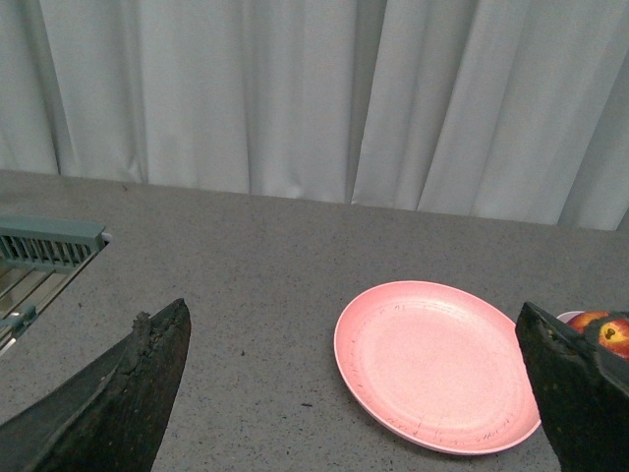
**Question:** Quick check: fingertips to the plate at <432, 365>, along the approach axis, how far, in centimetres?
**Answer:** Around 22.9 cm.

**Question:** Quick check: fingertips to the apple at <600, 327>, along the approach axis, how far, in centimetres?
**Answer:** Around 23.0 cm.

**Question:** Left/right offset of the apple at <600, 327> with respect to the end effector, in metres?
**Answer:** Right: 0.292 m.

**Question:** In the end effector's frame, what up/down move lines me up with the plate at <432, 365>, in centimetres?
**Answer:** Down: 26.9 cm.

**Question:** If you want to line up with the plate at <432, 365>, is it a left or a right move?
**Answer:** Right.

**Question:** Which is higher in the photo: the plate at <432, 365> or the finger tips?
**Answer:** The finger tips.

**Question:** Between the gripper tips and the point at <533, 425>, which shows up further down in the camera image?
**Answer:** The point at <533, 425>.

